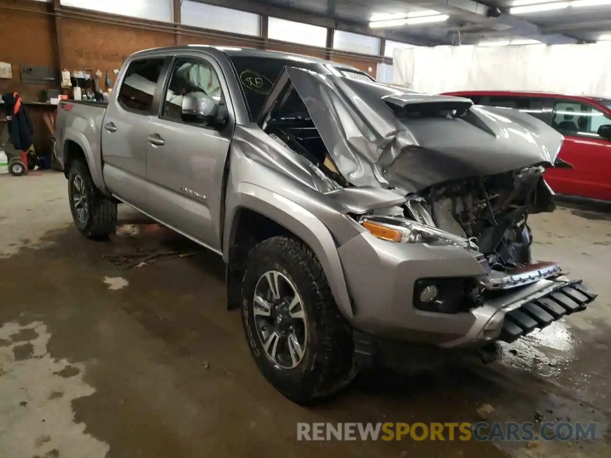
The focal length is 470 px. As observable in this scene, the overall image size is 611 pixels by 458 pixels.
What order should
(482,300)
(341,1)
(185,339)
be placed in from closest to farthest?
(482,300), (185,339), (341,1)

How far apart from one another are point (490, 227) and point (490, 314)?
0.81 meters

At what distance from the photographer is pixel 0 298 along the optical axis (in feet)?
11.2

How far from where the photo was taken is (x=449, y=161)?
7.34ft

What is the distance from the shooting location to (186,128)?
3.04 m

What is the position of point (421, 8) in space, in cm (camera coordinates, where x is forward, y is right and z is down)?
(1085, 267, -507)

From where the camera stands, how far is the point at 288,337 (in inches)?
92.4

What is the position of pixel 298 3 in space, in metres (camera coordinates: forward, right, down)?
(11.66, -0.17, -5.58)

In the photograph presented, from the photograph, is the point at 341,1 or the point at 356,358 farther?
the point at 341,1

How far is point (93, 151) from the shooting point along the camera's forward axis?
4219 millimetres

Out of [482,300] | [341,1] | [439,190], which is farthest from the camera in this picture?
[341,1]

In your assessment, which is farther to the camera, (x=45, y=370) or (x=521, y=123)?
(x=521, y=123)

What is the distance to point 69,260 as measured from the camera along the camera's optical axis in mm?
4215

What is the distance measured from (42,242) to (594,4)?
409 inches

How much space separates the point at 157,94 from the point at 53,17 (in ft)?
24.5

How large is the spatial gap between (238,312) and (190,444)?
1.35 m

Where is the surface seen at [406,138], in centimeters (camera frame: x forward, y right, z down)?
(221, 47, -42)

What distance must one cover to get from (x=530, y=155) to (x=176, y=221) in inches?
89.4

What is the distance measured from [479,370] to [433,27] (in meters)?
13.0

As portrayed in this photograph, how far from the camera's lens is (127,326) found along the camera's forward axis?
3088mm

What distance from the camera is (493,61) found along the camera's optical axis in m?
9.95

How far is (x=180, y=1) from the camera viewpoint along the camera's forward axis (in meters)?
10.4
